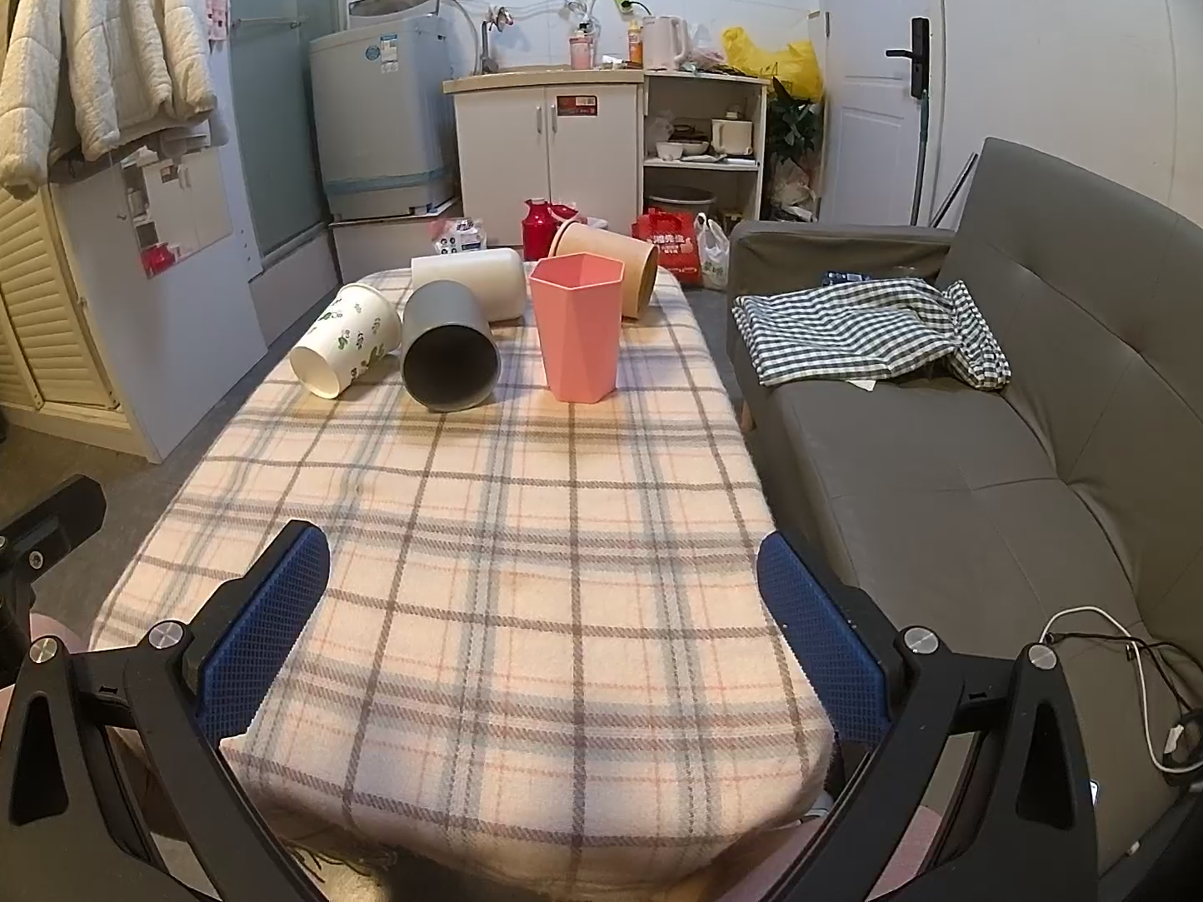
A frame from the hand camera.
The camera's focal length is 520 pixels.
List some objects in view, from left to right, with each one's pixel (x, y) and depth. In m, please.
1. beige cup: [361, 326], 0.392 m
2. dark gray cup: [451, 359], 0.410 m
3. white cup: [496, 276], 0.456 m
4. checkered cloth: [541, 650], 0.211 m
5. pink cup: [577, 299], 0.324 m
6. beige cup: [640, 258], 0.446 m
7. red shopping bag: [673, 234], 1.783 m
8. yellow plastic bag: [796, 66], 1.571 m
9. checkered cloth: [878, 329], 0.772 m

